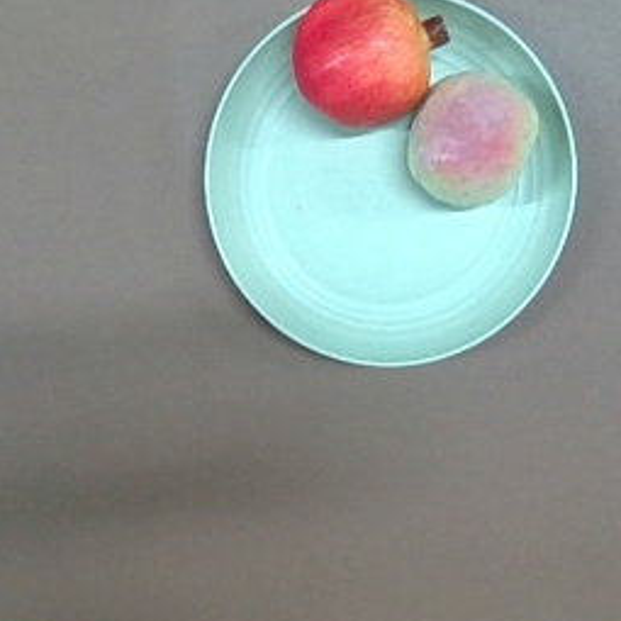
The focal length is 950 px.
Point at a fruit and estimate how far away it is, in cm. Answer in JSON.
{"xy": [361, 45], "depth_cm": 50.6}
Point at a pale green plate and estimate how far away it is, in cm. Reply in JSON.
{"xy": [356, 264], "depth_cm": 59.6}
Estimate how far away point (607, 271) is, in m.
0.599
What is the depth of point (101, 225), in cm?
59.8
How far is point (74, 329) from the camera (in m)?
0.613
